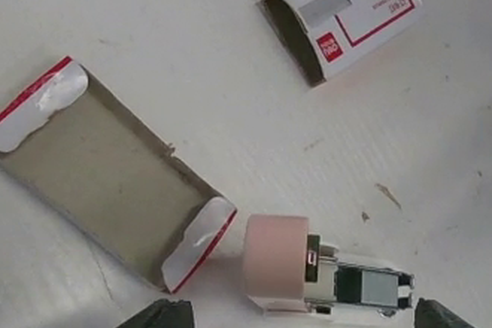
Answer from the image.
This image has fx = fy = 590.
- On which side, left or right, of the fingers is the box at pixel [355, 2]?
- Pretty sure it's right.
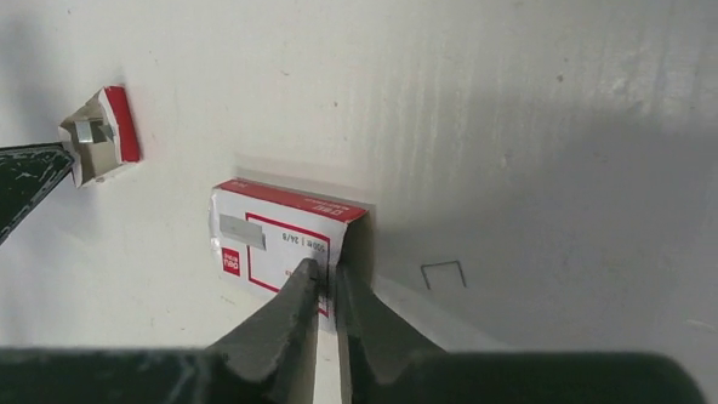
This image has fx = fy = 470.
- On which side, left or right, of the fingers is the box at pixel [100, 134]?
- Pretty sure it's left.
